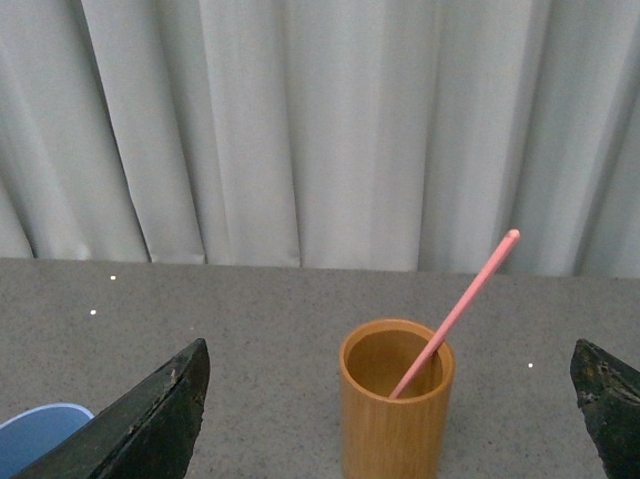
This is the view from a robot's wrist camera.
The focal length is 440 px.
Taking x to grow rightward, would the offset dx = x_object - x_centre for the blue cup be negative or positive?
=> Negative
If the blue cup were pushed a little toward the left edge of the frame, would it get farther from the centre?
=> Yes
